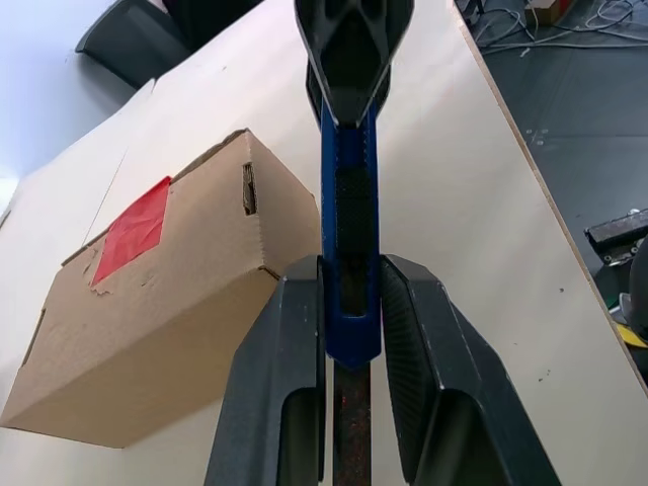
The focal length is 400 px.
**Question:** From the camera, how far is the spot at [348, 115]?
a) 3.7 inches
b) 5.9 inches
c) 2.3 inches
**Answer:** a

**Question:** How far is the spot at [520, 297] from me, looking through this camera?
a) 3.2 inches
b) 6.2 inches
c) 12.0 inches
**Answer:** b

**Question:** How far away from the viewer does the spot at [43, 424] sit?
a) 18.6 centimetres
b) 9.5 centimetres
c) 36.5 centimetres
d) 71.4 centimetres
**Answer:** a

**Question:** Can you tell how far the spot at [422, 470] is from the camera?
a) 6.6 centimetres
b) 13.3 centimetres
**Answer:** a

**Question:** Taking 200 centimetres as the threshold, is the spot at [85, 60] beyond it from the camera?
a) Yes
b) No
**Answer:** b

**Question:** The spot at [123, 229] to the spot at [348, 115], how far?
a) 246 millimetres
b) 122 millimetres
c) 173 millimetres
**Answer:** c

